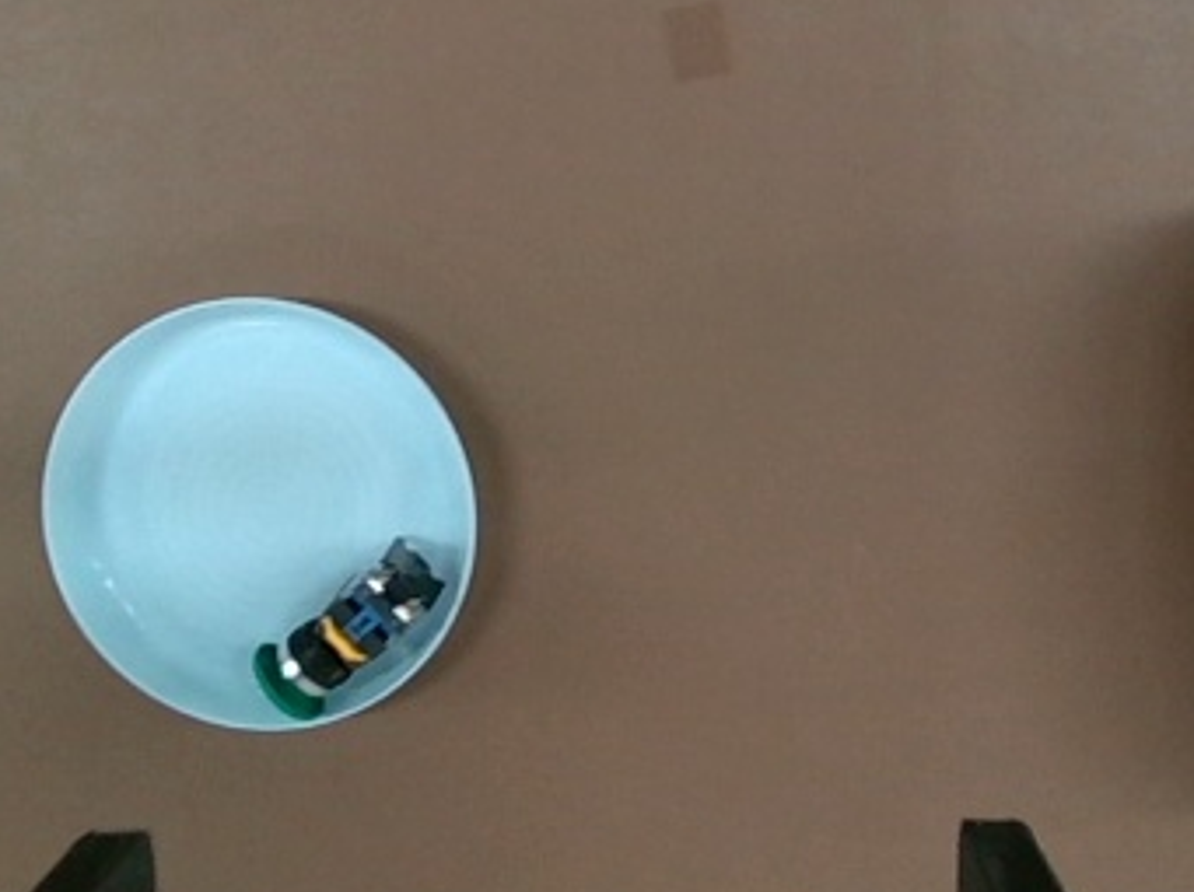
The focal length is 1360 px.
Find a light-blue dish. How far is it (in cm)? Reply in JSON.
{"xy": [246, 446], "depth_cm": 57.7}
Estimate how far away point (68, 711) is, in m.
0.60
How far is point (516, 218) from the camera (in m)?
0.56
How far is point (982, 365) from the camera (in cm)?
55.5
